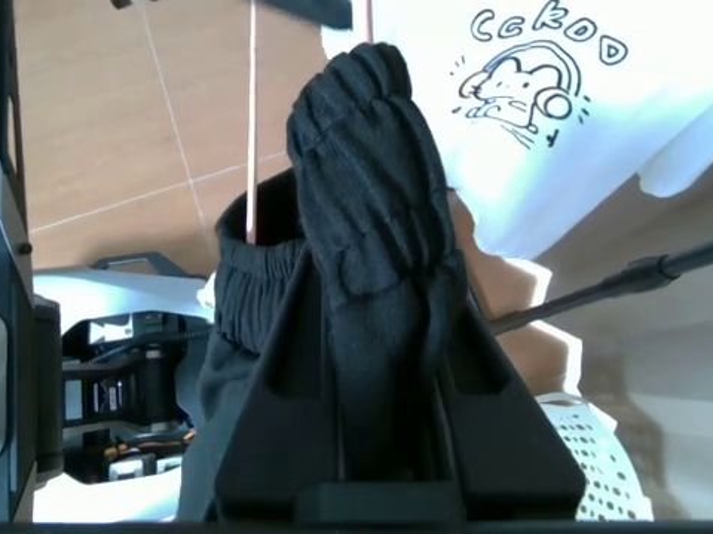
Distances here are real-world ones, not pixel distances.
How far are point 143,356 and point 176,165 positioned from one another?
55.3 cm

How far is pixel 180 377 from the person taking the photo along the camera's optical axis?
960mm

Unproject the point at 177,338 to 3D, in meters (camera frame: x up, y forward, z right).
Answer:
(-0.147, 0.957, -0.367)

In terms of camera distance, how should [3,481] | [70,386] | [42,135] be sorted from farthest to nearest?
1. [42,135]
2. [70,386]
3. [3,481]

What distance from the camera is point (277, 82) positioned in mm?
1333

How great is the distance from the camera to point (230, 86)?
1.320 meters

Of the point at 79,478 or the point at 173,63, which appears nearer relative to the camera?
the point at 79,478

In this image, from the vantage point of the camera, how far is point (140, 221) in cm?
121.9

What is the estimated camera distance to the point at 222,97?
131.2cm

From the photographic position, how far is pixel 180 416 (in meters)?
0.965

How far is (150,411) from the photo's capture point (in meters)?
0.941

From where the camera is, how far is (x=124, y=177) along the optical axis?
4.063 ft

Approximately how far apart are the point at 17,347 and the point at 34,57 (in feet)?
4.322

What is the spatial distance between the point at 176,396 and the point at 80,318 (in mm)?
251

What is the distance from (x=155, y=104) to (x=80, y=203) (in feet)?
1.115

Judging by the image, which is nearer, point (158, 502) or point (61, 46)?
point (158, 502)

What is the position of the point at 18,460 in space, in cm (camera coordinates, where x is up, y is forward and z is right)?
(-14.3, 33.5, -25.0)

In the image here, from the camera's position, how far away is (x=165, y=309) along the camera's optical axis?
959 mm

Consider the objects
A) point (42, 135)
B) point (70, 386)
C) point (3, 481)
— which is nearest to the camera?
point (3, 481)

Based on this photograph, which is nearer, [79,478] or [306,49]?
[79,478]

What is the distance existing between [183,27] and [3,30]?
1.093 m

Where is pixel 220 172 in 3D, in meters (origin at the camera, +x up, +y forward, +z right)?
(0.255, 1.269, -0.368)

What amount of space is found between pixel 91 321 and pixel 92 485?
13.22 inches
